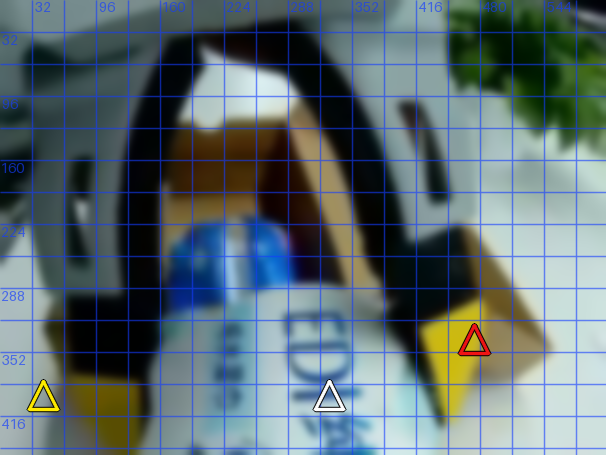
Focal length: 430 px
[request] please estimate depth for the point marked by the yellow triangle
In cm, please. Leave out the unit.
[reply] 23.4
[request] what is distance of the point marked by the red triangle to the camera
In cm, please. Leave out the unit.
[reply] 11.0
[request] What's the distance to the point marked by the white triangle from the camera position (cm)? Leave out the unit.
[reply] 9.5
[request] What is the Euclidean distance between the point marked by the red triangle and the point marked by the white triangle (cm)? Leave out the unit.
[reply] 4.6
